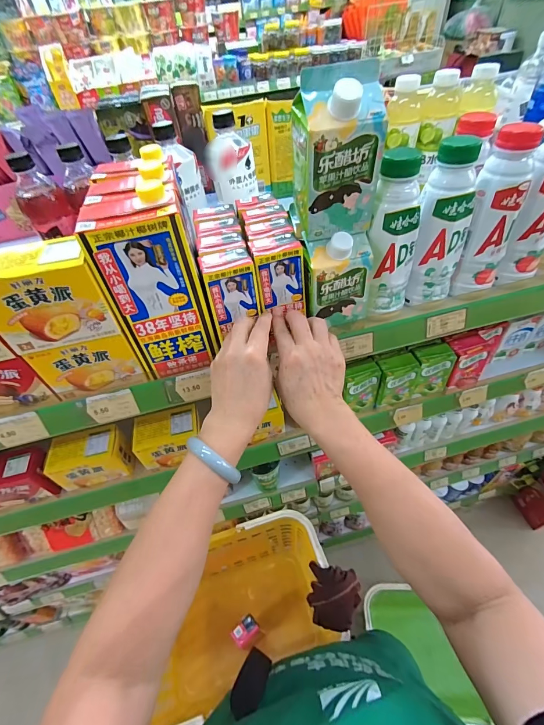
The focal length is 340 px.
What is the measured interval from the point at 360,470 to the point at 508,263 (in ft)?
1.154

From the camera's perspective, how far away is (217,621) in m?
0.868

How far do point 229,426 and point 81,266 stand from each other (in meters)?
0.203

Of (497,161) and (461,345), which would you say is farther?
(461,345)

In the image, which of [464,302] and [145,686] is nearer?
[145,686]

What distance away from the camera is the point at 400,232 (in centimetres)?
36.9

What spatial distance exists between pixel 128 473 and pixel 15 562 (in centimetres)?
41.9

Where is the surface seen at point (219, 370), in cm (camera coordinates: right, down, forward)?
(-5.5, 0.9, 35.6)

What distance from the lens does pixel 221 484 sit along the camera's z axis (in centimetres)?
33.2

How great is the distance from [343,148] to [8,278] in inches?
12.66

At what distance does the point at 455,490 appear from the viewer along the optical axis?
1.225m

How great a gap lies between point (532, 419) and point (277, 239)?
36.24 inches

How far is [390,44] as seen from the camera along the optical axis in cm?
165.0

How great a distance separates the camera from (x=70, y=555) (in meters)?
0.790

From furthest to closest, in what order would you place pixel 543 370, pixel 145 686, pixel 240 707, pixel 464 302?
pixel 543 370 → pixel 464 302 → pixel 240 707 → pixel 145 686

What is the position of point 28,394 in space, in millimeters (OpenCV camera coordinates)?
(-289, 38, 400)

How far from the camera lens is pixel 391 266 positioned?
0.398 m

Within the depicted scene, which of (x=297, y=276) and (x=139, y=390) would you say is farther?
(x=139, y=390)

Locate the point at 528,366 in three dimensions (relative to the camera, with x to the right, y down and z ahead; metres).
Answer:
(0.496, 0.008, 0.654)

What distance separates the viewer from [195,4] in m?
1.621

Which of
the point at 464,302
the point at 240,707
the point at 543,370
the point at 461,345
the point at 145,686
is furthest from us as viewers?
the point at 543,370

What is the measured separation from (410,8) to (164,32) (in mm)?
1212

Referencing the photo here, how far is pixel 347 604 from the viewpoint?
0.664 m
